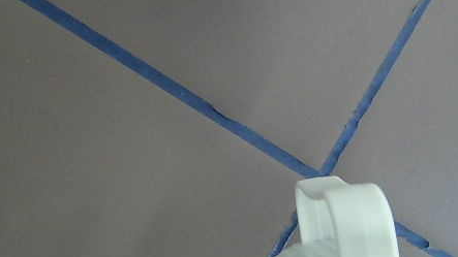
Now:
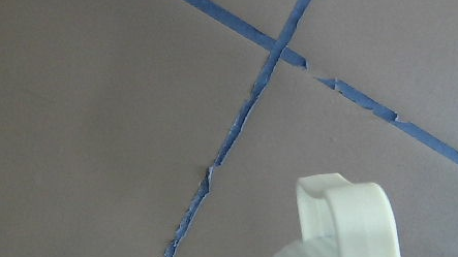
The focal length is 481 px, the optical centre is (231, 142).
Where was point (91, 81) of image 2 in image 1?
[145, 207]
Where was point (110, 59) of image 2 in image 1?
[163, 187]
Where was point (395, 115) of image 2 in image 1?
[427, 242]
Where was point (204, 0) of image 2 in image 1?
[254, 135]
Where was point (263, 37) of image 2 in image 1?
[306, 169]
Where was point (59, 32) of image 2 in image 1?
[120, 162]
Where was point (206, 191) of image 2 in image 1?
out of view
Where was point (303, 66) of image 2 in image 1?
hidden
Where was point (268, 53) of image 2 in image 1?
hidden
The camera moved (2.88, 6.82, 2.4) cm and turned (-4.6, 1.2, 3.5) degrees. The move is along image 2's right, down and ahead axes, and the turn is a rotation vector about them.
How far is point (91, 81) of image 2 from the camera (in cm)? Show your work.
Same point in image 1: (145, 207)
Lens distortion: small
Without the rotation = (145, 207) rotated by (4.6, -1.2, -3.5) degrees = (138, 174)
Parallax in y = 174 − 81 = 93 px
Pixels from centre = 174 − 142 = 32 px
Depth = (focal length × move down − pixels from centre × move ahead) ÷ parallax = (481 × 6.82 − 32 × 2.4) ÷ 93 = (3280.42 − 76.8) ÷ 93 = 3203.62 ÷ 93 = 34.4 cm
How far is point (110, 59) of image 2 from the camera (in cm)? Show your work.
Same point in image 1: (163, 187)
Lens distortion: small
Without the rotation = (163, 187) rotated by (4.6, -1.2, -3.5) degrees = (155, 153)
Parallax in y = 153 − 59 = 94 px
Pixels from centre = 153 − 142 = 11 px
Depth = (focal length × move down − pixels from centre × move ahead) ÷ parallax = (481 × 6.82 − 11 × 2.4) ÷ 94 = (3280.42 − 26.4) ÷ 94 = 3254.02 ÷ 94 = 34.6 cm
